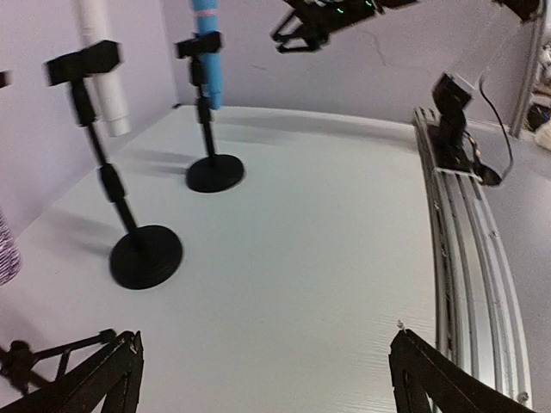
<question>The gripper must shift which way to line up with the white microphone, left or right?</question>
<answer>Left</answer>
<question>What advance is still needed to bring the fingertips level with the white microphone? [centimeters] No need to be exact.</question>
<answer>22 cm</answer>
